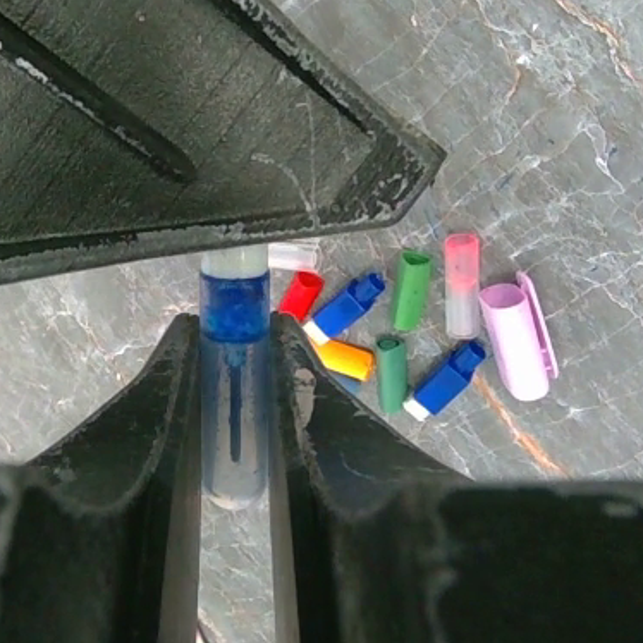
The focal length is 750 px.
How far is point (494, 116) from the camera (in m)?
0.257
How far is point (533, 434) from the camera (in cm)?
29.6
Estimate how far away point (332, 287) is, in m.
0.314
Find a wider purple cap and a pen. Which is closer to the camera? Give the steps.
Wider purple cap: pixel (511, 337), depth ~ 26.2 cm
Pen: pixel (236, 389), depth ~ 12.1 cm
Compare the depths: 12.1 < 26.2
Closer to the camera: pen
